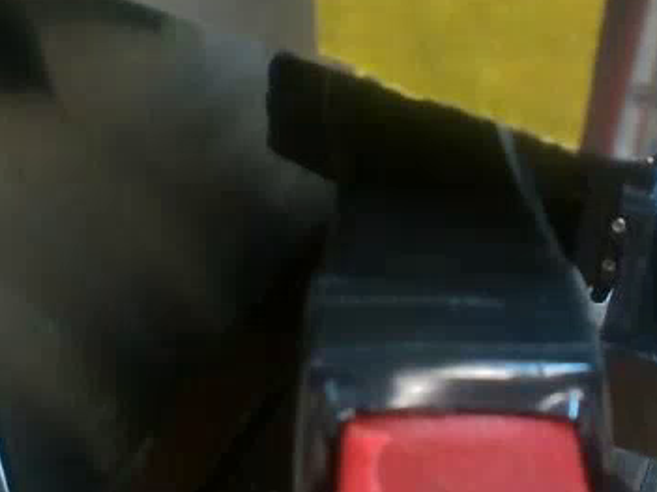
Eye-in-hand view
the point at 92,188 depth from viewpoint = 22.9 cm.
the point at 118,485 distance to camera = 27.7 cm.
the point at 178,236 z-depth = 26.7 cm.
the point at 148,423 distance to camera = 28.5 cm.
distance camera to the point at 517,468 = 9.3 cm.
